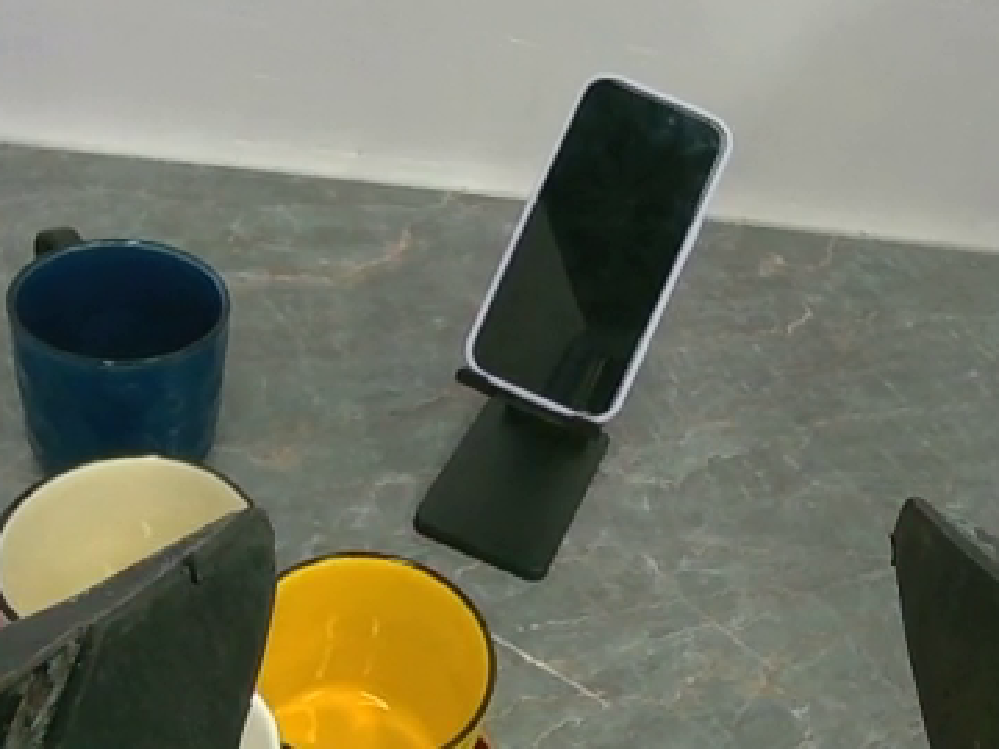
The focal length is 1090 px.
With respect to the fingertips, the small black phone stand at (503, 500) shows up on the left side of the frame.
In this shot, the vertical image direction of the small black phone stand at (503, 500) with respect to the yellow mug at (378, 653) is up.
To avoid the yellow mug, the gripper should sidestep right.
